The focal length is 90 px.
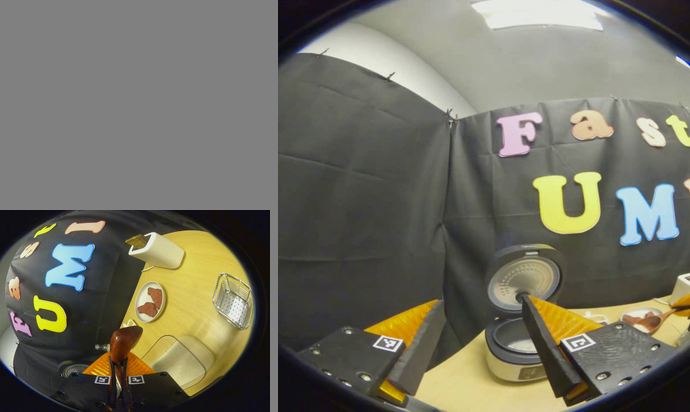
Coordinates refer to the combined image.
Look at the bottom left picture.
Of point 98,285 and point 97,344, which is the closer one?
point 98,285

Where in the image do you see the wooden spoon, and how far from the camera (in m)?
(123,343), 0.083 m

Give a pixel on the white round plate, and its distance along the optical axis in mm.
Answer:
[141, 307], 477 mm

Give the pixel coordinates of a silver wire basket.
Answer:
(235, 301)

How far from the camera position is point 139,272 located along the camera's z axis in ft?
1.974

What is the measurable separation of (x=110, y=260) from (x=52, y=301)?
21.52 inches

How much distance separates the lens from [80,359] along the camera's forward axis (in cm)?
74.0

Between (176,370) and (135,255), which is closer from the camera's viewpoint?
(176,370)

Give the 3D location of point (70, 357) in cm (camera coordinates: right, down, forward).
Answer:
(-70.1, 61.0, 67.8)

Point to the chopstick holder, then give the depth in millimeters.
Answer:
(160,252), 225 millimeters

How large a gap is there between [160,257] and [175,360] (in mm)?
393

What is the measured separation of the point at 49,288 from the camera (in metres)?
0.404

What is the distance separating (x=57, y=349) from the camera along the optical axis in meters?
0.588

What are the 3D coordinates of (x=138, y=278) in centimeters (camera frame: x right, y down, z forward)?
(3.6, -26.9, 62.5)

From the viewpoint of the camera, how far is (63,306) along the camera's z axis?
50.1 centimetres

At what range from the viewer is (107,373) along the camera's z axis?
7.0cm

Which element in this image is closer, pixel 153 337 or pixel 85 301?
pixel 153 337

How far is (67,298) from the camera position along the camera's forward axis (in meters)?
0.498

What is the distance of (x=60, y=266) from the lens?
37.3 centimetres

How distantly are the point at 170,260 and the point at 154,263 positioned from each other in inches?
4.39

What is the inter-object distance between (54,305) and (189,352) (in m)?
0.814
